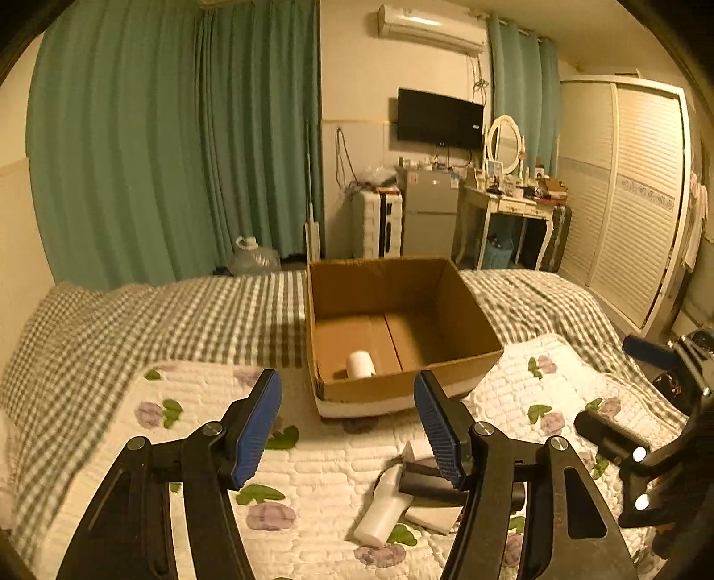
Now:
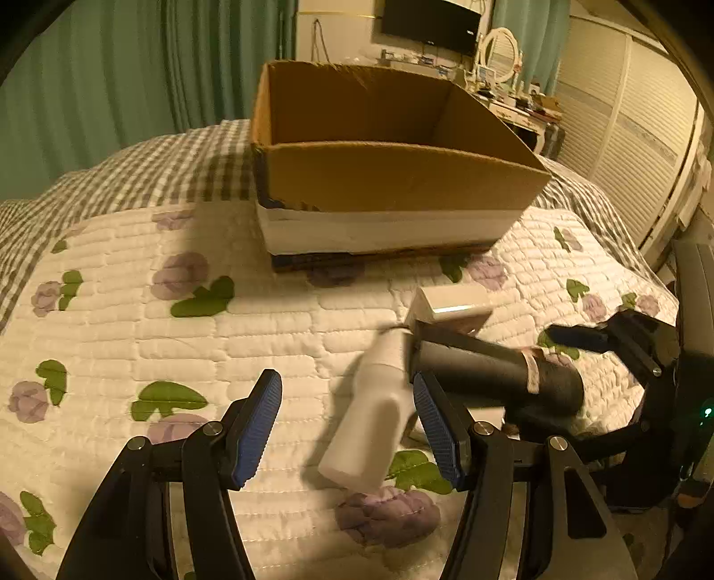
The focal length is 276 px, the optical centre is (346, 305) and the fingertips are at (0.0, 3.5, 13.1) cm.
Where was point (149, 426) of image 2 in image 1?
[249, 508]
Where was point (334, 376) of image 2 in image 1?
[357, 484]
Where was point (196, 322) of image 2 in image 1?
[277, 452]
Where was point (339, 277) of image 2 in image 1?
[362, 426]
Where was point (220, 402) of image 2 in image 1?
[292, 496]
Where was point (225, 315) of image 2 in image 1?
[294, 450]
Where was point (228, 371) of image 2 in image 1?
[297, 480]
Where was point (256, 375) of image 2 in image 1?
[313, 483]
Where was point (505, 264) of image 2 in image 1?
[478, 404]
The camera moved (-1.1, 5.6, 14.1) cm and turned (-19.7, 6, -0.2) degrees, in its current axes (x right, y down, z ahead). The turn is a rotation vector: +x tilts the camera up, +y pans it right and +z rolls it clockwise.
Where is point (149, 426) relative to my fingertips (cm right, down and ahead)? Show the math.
In image 1: (249, 508)
Lens distortion: too large to triangulate
Depth by eye ~ 11.9 cm
Right of the camera ~ -11.6 cm
Down from the camera ~ 7.1 cm
Offset = (right, down, depth) - fingertips = (-11.6, 7.1, 11.9) - (0.0, 3.5, 13.1) = (-11.6, 3.6, -1.2) cm
Is that point where the fingertips would close? no
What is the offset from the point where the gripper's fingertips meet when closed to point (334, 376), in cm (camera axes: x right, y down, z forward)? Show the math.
In image 1: (357, 484)
Lens distortion: too large to triangulate
Depth by eye ~ 16.5 cm
Right of the camera ~ -0.8 cm
Down from the camera ~ 4.4 cm
Offset = (right, down, depth) - fingertips = (-0.8, 4.4, 16.5) - (0.0, 3.5, 13.1) = (-0.8, 0.9, 3.4) cm
Is that point where the fingertips would close? no
